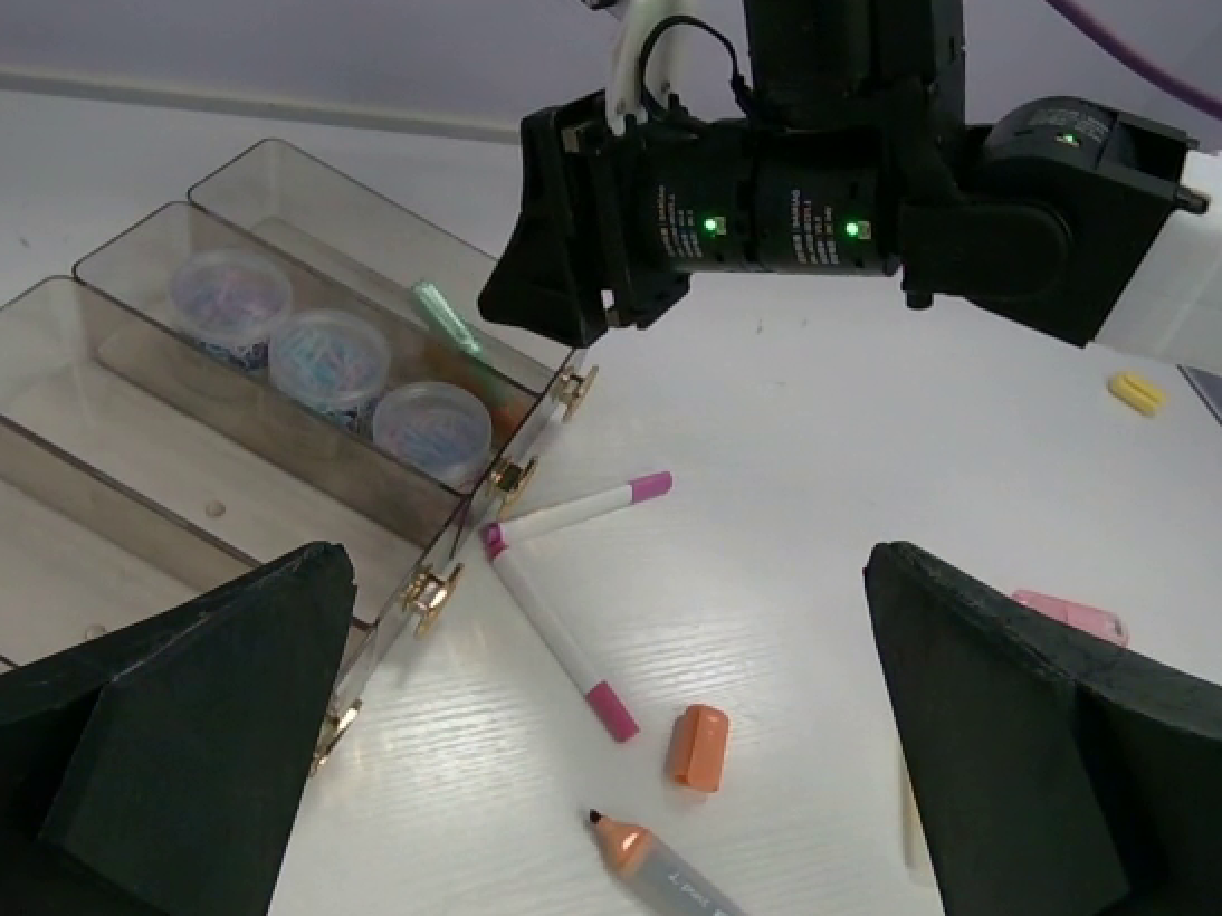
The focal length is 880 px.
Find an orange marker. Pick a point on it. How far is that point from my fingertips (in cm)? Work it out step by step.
Where the fingertips would meet: pixel (606, 559), depth ≈ 14.9 cm
Orange marker: pixel (646, 865), depth ≈ 39.2 cm
Forward = object depth − fingertip depth = 39.2 − 14.9 = 24.3 cm
Right of the fingertips ≈ 0.8 cm
Down from the fingertips ≈ 16.5 cm
Straight-line distance = √(forward² + right² + down²) = √(24.3² + 0.8² + 16.5²) = 29.4 cm
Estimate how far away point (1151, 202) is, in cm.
26.1
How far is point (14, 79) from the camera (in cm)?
56.3
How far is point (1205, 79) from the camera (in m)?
0.85
